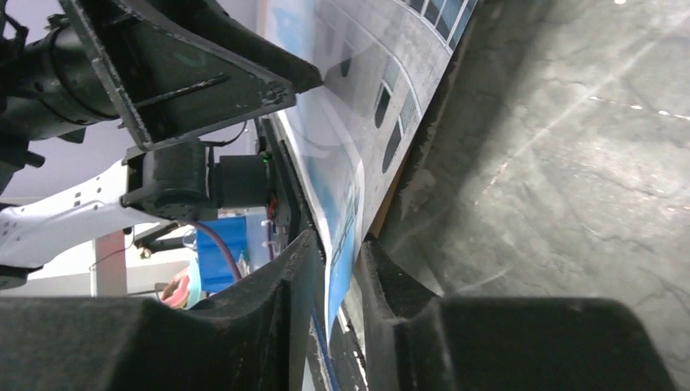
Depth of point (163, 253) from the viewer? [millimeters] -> From the lens, point (163, 253) is about 1350 millimeters away.
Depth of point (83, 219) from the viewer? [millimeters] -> From the lens, point (83, 219) is about 368 millimeters away.
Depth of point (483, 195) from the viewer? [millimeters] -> From the lens, point (483, 195) is about 114 millimeters away.
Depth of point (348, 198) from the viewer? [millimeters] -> From the lens, point (348, 198) is about 201 millimeters away.
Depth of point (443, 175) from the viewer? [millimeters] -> From the lens, point (443, 175) is about 133 millimeters away.
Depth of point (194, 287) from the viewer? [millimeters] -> From the lens, point (194, 287) is about 2867 millimeters away.
